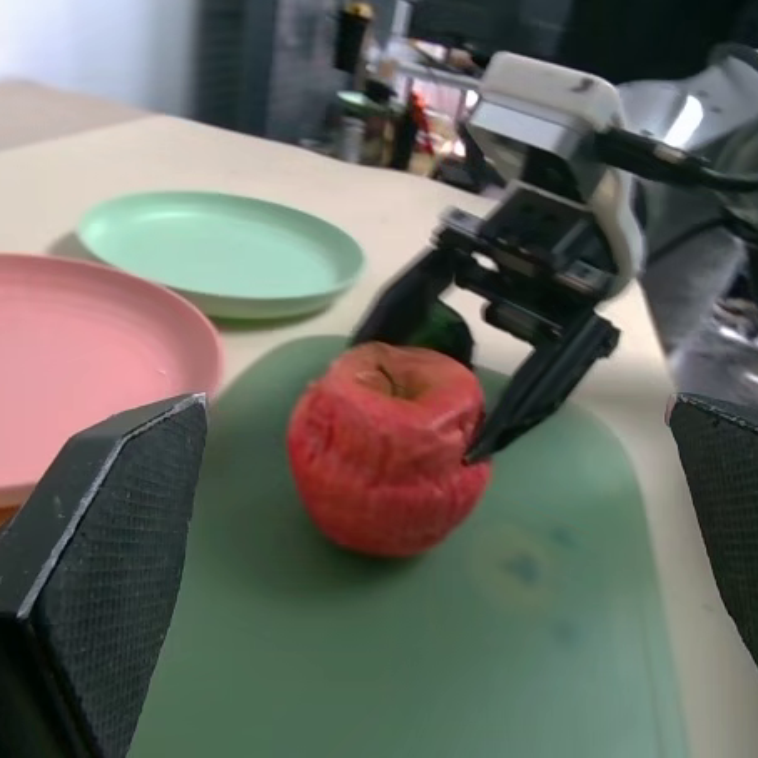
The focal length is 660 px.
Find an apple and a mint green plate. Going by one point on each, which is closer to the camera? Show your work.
Apple: pixel (384, 424), depth ~ 22.0 cm
Mint green plate: pixel (251, 257), depth ~ 47.5 cm
Compare the depths: 22.0 < 47.5
Closer to the camera: apple
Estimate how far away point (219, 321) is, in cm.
39.0
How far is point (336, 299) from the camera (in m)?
0.43
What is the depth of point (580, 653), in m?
0.23
